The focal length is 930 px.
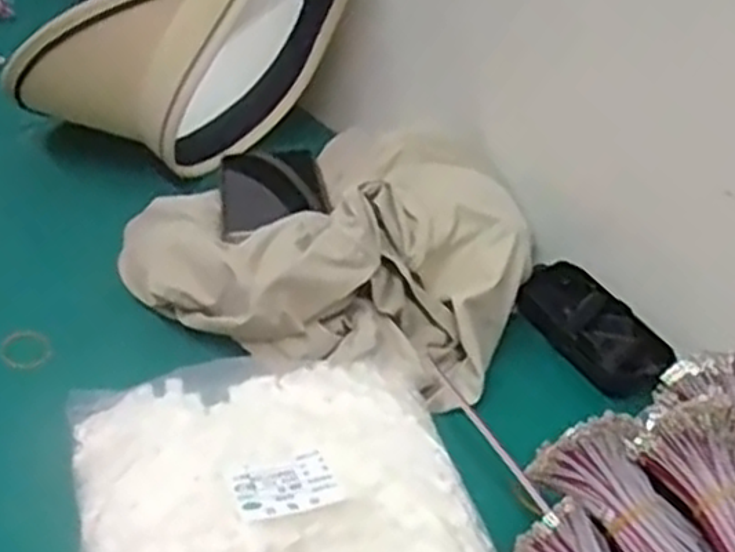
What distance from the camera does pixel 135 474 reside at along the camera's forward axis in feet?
1.450

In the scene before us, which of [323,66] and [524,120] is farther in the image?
[323,66]

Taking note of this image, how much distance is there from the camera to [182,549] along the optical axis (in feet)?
1.316

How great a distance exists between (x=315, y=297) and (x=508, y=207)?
149 millimetres

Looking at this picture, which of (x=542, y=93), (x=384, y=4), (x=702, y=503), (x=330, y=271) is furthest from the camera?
(x=384, y=4)

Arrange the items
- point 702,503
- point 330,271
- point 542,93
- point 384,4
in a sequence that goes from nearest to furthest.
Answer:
point 702,503 → point 330,271 → point 542,93 → point 384,4

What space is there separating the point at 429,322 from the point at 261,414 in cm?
14.4

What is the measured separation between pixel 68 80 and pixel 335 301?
0.879ft

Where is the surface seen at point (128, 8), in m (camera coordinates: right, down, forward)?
(-0.159, -0.178, 0.610)

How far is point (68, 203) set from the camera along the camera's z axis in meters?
0.774

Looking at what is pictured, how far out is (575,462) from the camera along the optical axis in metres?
0.448

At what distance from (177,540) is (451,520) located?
0.127 metres

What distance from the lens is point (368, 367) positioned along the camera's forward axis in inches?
20.43

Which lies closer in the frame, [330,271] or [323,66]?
[330,271]

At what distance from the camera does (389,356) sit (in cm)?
54.9

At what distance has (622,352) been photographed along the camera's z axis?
603 mm

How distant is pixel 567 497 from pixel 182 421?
0.195m

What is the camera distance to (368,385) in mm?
499

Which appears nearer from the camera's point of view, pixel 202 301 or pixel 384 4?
pixel 202 301

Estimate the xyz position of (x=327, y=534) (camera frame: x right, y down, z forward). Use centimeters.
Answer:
(-1.8, 11.8, 42.1)

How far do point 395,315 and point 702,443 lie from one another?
0.632 feet

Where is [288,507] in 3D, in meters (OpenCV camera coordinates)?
(-0.036, 0.105, 0.419)

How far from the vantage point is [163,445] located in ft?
1.511
